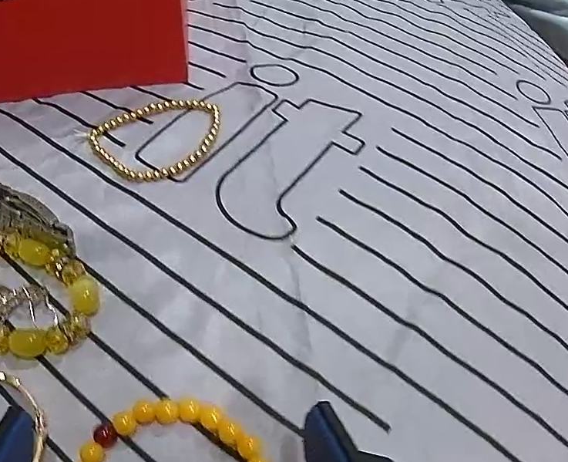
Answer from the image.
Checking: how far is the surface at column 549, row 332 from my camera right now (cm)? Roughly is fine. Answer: 17 centimetres
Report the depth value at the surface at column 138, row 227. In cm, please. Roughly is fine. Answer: 18 centimetres
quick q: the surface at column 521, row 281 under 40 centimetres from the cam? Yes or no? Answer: Yes
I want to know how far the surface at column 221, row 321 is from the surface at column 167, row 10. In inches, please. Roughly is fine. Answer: 6 inches
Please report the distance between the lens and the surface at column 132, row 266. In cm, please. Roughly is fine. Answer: 17 centimetres
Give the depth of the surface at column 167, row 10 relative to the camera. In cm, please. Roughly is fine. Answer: 21 centimetres
